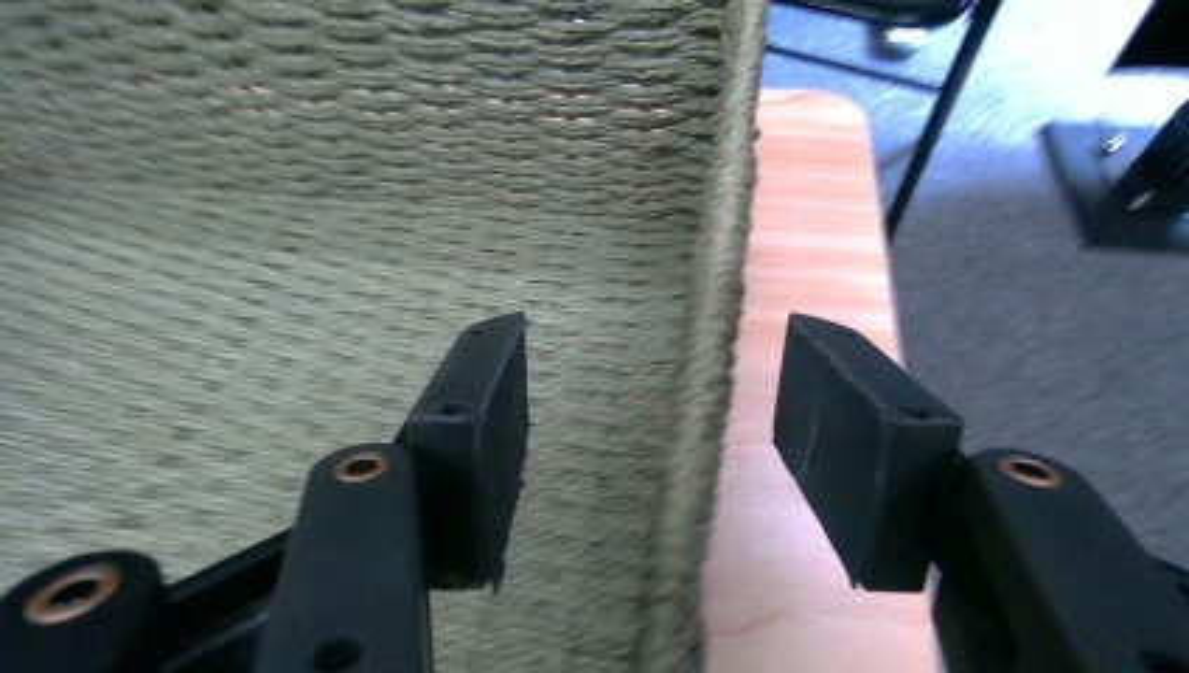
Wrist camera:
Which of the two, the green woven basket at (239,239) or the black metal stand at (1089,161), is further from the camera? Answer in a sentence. The black metal stand sits farther back.
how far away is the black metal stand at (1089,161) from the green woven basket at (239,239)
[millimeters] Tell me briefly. About 1365mm apart.
